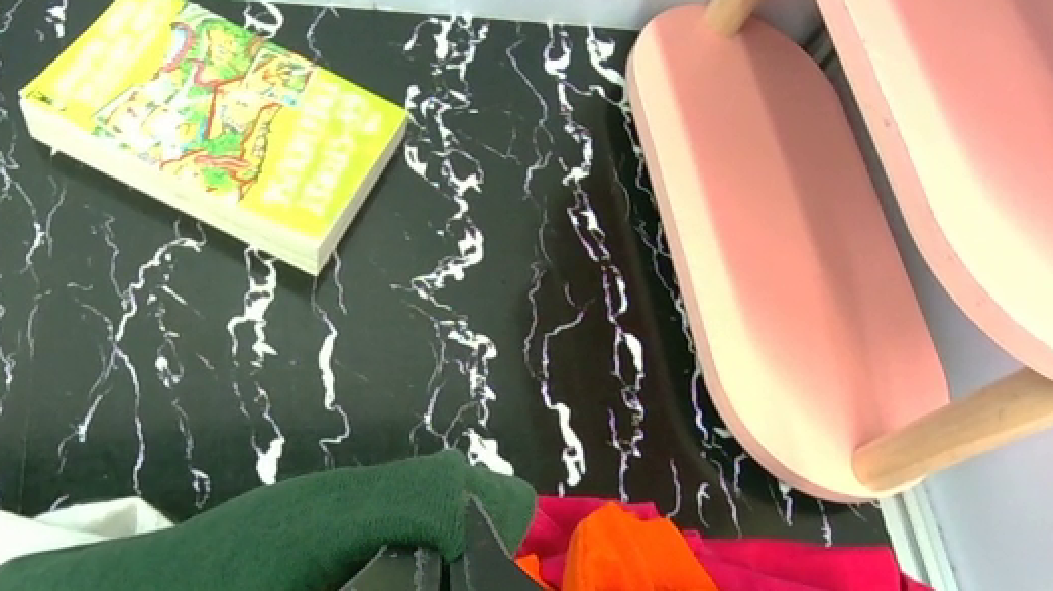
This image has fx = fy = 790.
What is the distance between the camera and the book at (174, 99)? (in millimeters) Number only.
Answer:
480
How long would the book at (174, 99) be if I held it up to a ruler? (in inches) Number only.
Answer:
7.9
